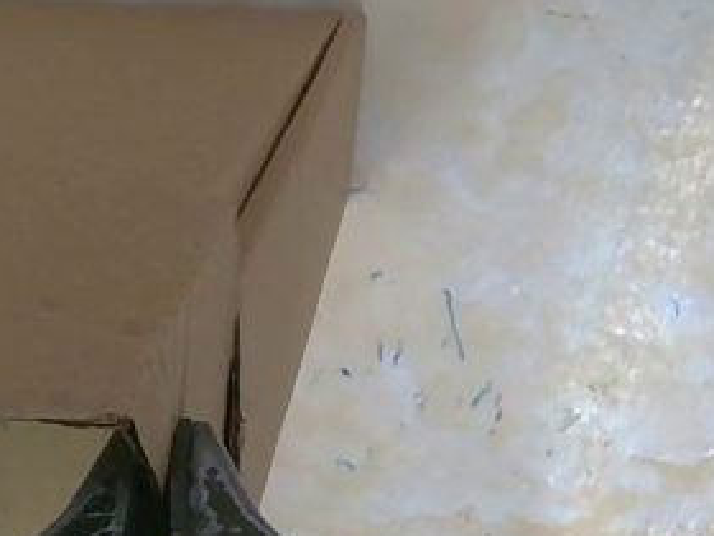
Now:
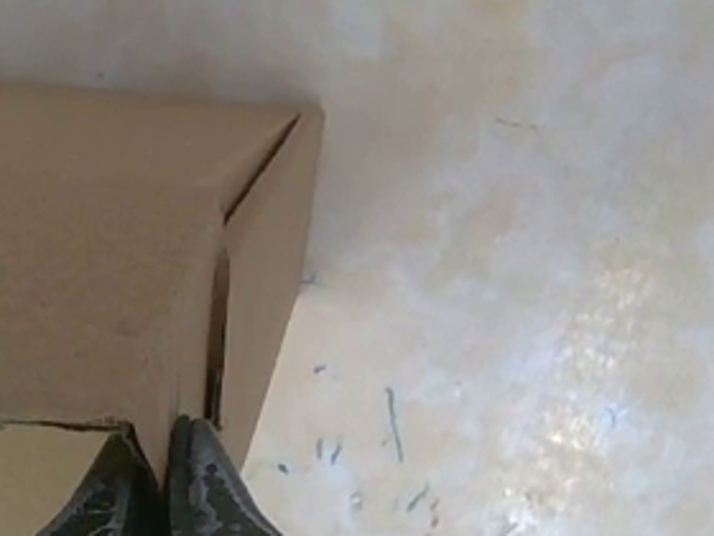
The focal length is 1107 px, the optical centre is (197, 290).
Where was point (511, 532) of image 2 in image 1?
[575, 422]
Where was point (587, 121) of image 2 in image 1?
[642, 6]
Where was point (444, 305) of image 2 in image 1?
[499, 204]
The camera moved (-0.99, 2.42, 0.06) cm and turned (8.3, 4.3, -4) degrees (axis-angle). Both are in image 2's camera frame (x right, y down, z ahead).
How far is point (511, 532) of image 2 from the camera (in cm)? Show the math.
Match in image 1: (575, 422)
Lens distortion: small
Without the rotation = (575, 422) rotated by (-8.3, -4.3, 4) degrees = (478, 607)
Parallax in y = 607 − 532 = 75 px
Pixels from centre = 607 − 290 = 317 px
Depth = (focal length × move down − pixels from centre × move ahead) ÷ parallax = (1107 × 2.42 − 317 × 0.06) ÷ 75 = (2678.94 − 19.02) ÷ 75 = 2659.92 ÷ 75 = 35.5 cm
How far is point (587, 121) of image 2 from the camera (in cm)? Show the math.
Match in image 1: (642, 6)
Lens distortion: small
Without the rotation = (642, 6) rotated by (-8.3, -4.3, 4) degrees = (551, 204)
Parallax in y = 204 − 121 = 83 px
Pixels from centre = 204 − 290 = -86 px
Depth = (focal length × move down − pixels from centre × move ahead) ÷ parallax = (1107 × 2.42 − (-86) × 0.06) ÷ 83 = (2678.94 − (-5.16)) ÷ 83 = 2684.1 ÷ 83 = 32.3 cm
